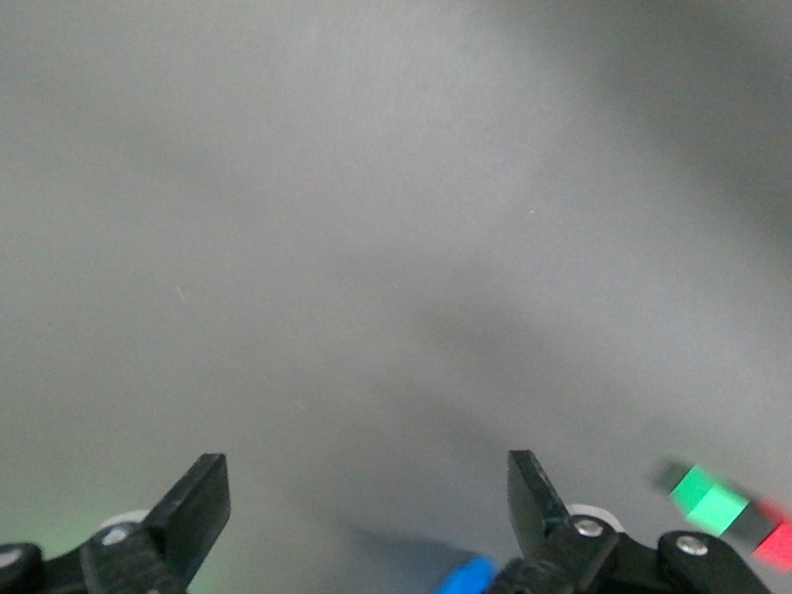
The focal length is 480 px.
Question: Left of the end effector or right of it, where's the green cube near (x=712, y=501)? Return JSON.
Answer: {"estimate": "right"}

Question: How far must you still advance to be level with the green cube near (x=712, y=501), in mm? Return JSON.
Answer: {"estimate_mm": 255}

